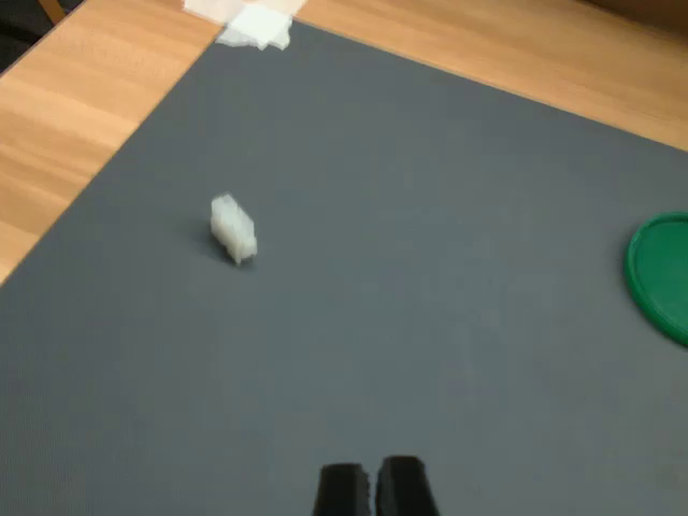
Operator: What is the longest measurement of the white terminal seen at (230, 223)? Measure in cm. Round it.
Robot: 3 centimeters.
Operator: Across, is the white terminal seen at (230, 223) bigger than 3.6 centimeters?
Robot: No.
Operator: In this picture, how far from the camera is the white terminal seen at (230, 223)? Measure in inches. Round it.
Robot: 12 inches.
